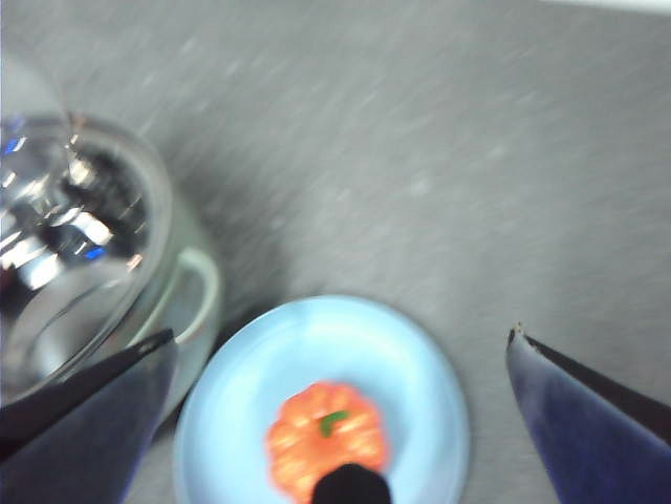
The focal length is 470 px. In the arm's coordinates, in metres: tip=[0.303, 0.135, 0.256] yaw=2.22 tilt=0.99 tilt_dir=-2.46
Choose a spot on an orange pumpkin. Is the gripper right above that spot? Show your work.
Orange pumpkin: pixel (327, 427)
Going straight down, the gripper lands at: (357, 488)
Offset right in the picture ≈ -0.017 m
Offset up in the picture ≈ 0.023 m
Picture right, in the arm's axes = (cos(yaw), sin(yaw)) = (cos(2.22), sin(2.22)) = (-0.605, 0.797)
Picture up, in the arm's axes = (-sin(yaw), cos(yaw)) = (-0.797, -0.605)
Move = offset right · picture right + offset up · picture up = -0.017 · (-0.605, 0.797) + 0.023 · (-0.797, -0.605) = (-0.008, -0.027) m
Goal = tip + move = (0.303, 0.135) + (-0.008, -0.027) = (0.295, 0.108) m
Length of the move = √((-0.008)² + (-0.027)²) = 0.028 m
Lined up (within 0.02 m)? 0.028 ≥ 0.02, so no
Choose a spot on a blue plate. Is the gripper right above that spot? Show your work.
Blue plate: pixel (354, 341)
Going straight down, the gripper lands at: (357, 488)
Offset right in the picture ≈ -0.001 m
Offset up in the picture ≈ 0.104 m
Picture right, in the arm's axes = (cos(yaw), sin(yaw)) = (cos(2.22), sin(2.22)) = (-0.605, 0.797)
Picture up, in the arm's axes = (-sin(yaw), cos(yaw)) = (-0.797, -0.605)
Move = offset right · picture right + offset up · picture up = -0.001 · (-0.605, 0.797) + 0.104 · (-0.797, -0.605) = (-0.082, -0.064) m
Goal = tip + move = (0.303, 0.135) + (-0.082, -0.064) = (0.221, 0.071) m
Length of the move = √((-0.082)² + (-0.064)²) = 0.104 m
Lined up (within 0.02 m)? 0.104 ≥ 0.02, so no
